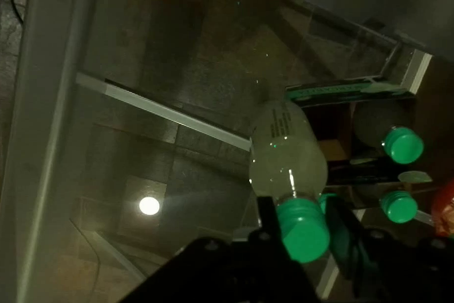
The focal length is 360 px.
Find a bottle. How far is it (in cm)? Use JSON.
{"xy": [287, 162], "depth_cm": 21.3}
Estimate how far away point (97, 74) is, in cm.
45.7
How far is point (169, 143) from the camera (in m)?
0.493
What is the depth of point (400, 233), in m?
0.537
